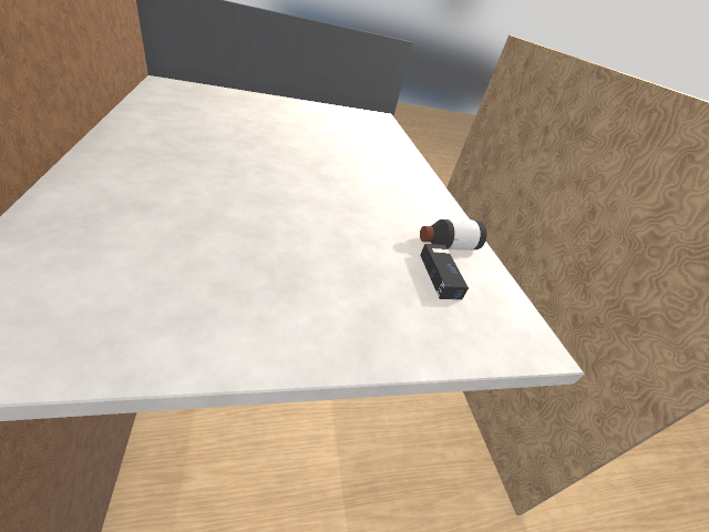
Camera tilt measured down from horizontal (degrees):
39
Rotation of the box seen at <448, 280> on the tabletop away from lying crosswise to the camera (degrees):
82
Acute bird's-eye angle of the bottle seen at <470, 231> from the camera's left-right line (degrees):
14
